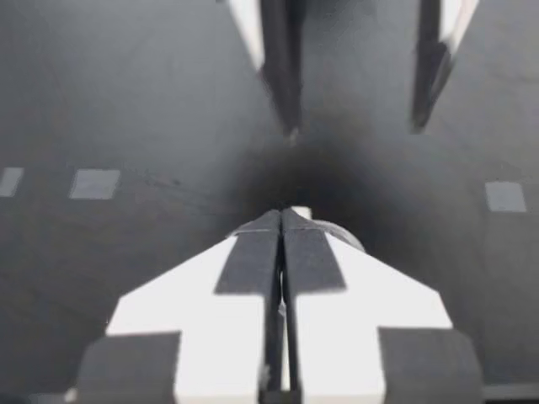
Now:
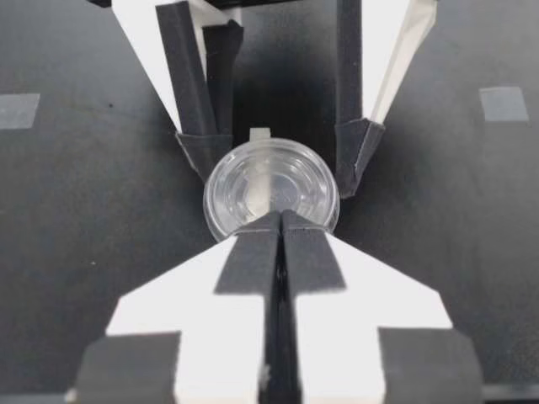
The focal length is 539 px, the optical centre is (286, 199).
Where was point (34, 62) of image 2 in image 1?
[115, 144]
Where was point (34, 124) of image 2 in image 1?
[113, 196]
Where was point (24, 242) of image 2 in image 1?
[104, 295]
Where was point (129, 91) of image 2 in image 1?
[193, 172]
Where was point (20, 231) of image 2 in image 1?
[101, 285]
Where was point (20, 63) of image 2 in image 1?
[103, 144]
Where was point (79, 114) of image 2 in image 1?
[151, 189]
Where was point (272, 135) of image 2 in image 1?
[311, 215]
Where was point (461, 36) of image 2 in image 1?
[471, 138]
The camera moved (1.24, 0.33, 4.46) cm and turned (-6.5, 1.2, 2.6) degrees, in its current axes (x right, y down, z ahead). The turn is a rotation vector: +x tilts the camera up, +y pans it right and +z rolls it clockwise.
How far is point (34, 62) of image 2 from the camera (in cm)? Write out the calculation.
In image 1: (115, 144)
Lens distortion: small
Corrected for the turn = (115, 144) rotated by (6.5, -1.2, -2.6) degrees = (96, 89)
Parallax in x = 96 − 34 = 62 px
Pixels from centre = 96 − 286 = -190 px
Depth = (focal length × move right − pixels from centre × move ahead) ÷ parallax = (539 × 1.24 − (-190) × 4.46) ÷ 62 = (668.36 − (-847.4)) ÷ 62 = 1515.76 ÷ 62 = 24.4 cm
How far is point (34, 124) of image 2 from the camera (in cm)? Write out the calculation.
In image 1: (113, 196)
Lens distortion: small
Corrected for the turn = (113, 196) rotated by (6.5, -1.2, -2.6) degrees = (98, 143)
Parallax in x = 98 − 34 = 64 px
Pixels from centre = 98 − 286 = -188 px
Depth = (focal length × move right − pixels from centre × move ahead) ÷ parallax = (539 × 1.24 − (-188) × 4.46) ÷ 64 = (668.36 − (-838.48)) ÷ 64 = 1506.84 ÷ 64 = 23.5 cm
